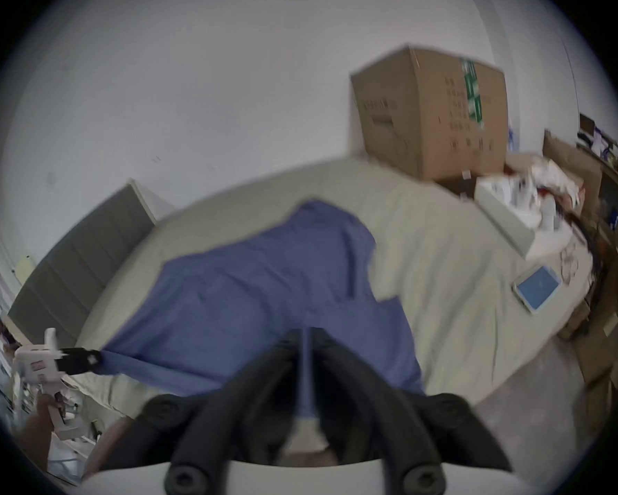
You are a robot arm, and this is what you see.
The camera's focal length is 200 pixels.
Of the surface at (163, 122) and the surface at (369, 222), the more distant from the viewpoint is the surface at (163, 122).
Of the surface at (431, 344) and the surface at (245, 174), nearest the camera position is the surface at (431, 344).
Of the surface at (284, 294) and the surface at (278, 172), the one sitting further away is the surface at (278, 172).
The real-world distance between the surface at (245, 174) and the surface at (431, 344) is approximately 1182 mm.
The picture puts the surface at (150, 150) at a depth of 863 mm.
